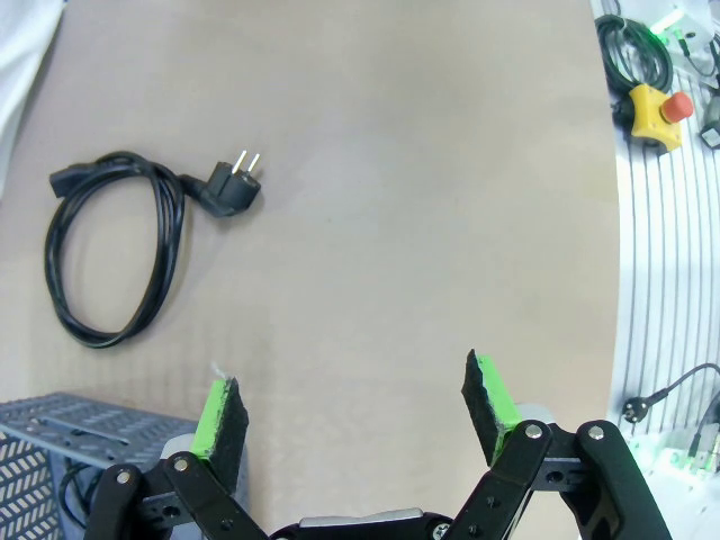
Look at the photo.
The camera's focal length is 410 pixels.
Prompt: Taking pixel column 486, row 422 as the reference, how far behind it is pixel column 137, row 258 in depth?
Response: Approx. 18.8 cm

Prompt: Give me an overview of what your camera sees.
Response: A coiled black power cord with a two-pin plug lies on the left of a mostly empty beige surface, with a grey-blue plastic basket at the lower left. Along the right edge is a white ridged strip with more cables and a yellow box with a red button. My two black gripper fingers, with green and black pads, reach in from the bottom.

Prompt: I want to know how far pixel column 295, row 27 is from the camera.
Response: Approx. 32.3 cm

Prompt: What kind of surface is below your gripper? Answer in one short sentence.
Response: It is a plain, smooth beige surface.

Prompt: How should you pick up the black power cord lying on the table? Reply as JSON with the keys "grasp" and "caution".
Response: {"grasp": "Close the jaws around the bundled loops on one side of the coil, so that all the strands are held together.", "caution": "Lift slowly and avoid pulling on the plug or its metal pins, so the coil doesn't come undone."}

